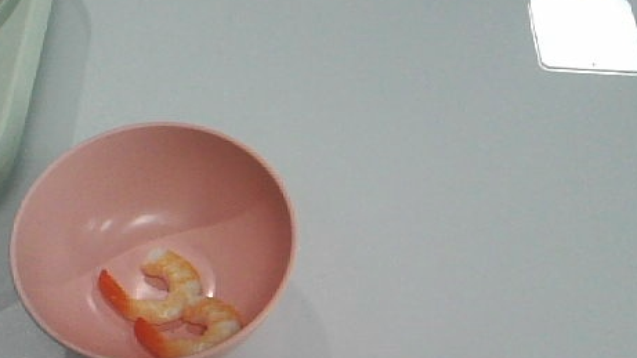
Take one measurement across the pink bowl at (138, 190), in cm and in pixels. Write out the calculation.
True span ≈ 13.1 cm
Edges: (10, 247), (295, 247)
Span in the image = 295 - 10 = 285 px
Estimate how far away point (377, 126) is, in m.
0.426
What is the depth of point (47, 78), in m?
0.450
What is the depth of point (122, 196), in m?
0.367
